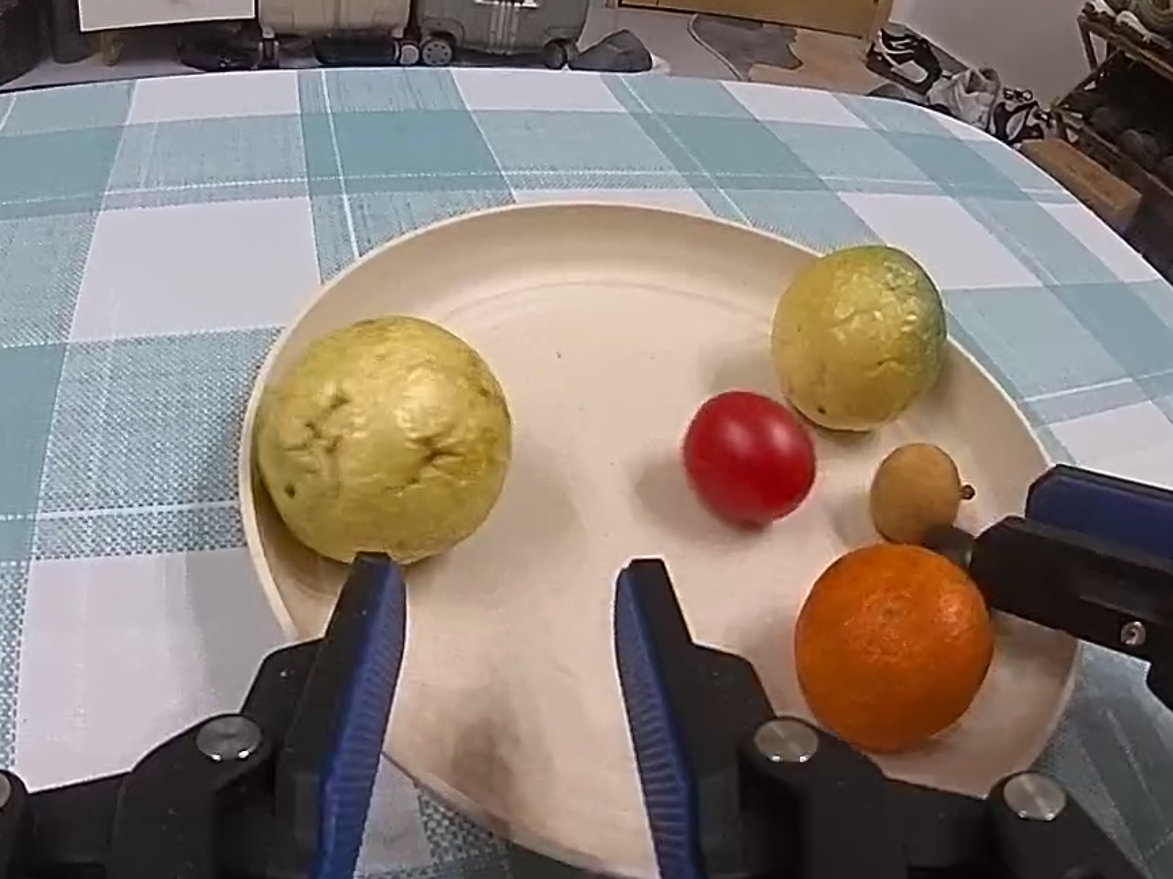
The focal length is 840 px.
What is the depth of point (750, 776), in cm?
7.3
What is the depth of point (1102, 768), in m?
0.172
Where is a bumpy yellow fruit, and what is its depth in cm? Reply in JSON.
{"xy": [383, 437], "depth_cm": 17.2}
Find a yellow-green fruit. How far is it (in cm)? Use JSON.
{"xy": [860, 335], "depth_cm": 23.2}
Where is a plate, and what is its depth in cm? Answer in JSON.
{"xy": [588, 328], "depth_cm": 27.7}
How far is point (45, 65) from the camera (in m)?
1.620
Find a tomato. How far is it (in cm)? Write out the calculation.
Location: (747, 455)
Opposite edges: (713, 517), (782, 406)
Size in pixels = √((782 - 713)² + (517 - 406)²) = 131 px
True size ≈ 3.5 cm
Depth = focal length · true size / size in pixels = 840 · 3.5 / 131 = 22.4 cm
